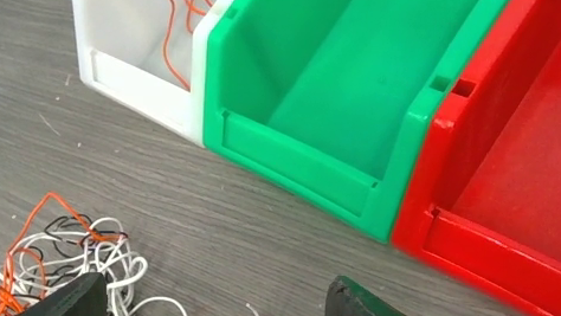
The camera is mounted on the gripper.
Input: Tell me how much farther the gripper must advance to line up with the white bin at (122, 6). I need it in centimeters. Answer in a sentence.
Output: Depth-wise, along the approach, the white bin lies in front of the fingers by 25.3 centimetres.
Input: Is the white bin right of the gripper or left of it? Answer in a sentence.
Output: With the gripper as reference, the white bin sits to the left.
